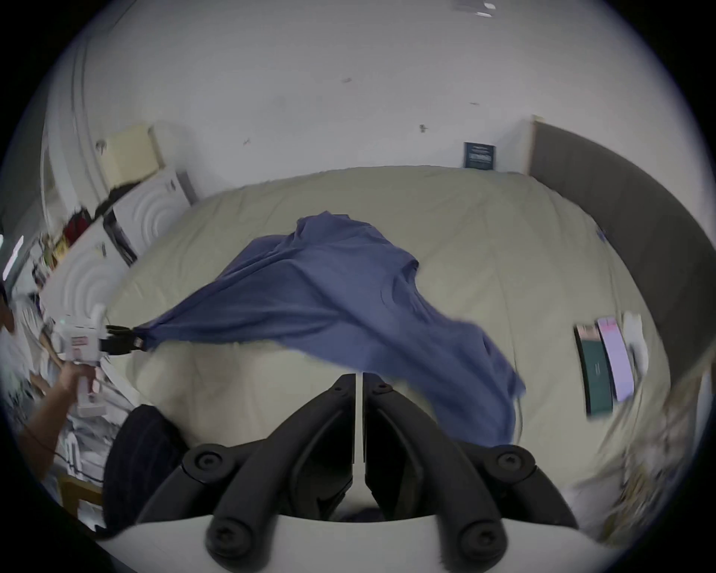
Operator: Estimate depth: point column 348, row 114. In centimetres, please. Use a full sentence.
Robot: From the lens, point column 348, row 114 is about 82 cm away.
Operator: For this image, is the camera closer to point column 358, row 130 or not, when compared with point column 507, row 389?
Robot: Nope.
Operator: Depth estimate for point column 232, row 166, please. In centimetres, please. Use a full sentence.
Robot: The z-distance from the camera to point column 232, row 166 is 106 cm.
